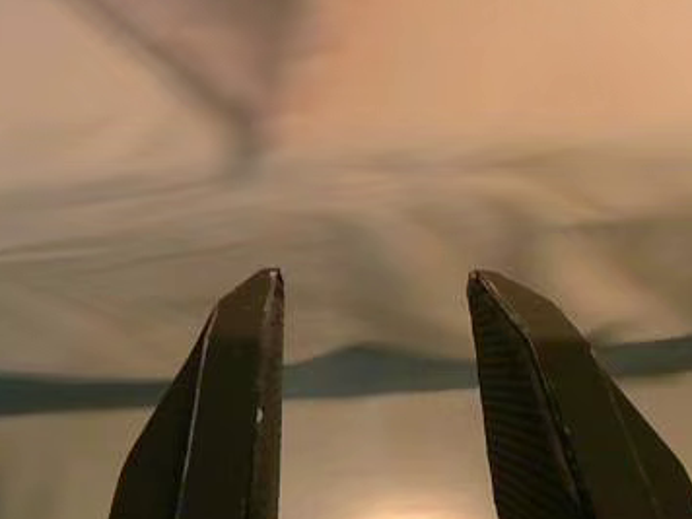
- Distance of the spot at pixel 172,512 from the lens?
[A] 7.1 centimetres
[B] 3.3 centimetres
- A
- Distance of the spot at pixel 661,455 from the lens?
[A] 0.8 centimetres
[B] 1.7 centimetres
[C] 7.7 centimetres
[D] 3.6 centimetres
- C
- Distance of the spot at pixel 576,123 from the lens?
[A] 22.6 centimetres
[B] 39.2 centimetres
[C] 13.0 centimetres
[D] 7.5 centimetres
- B
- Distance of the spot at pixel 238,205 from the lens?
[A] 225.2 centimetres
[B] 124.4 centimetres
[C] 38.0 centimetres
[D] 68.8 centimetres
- C
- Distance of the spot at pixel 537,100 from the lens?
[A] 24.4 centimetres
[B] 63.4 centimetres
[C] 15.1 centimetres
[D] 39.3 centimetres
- D
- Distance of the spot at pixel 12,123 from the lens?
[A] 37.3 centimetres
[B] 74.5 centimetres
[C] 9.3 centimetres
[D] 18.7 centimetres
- A
